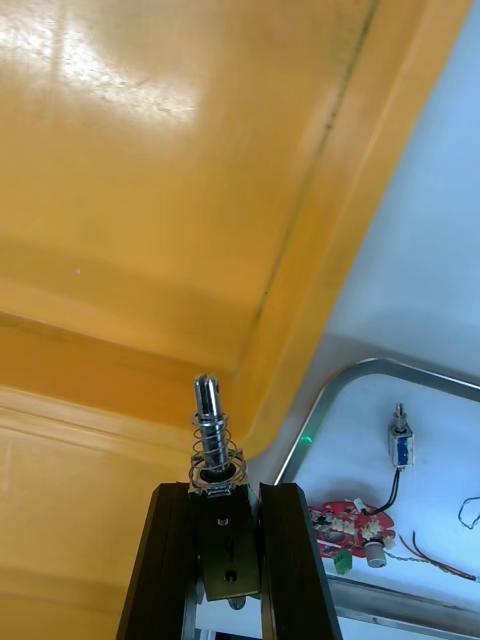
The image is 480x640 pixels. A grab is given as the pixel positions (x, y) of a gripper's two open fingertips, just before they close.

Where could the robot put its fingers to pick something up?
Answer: [[372, 438], [422, 430]]

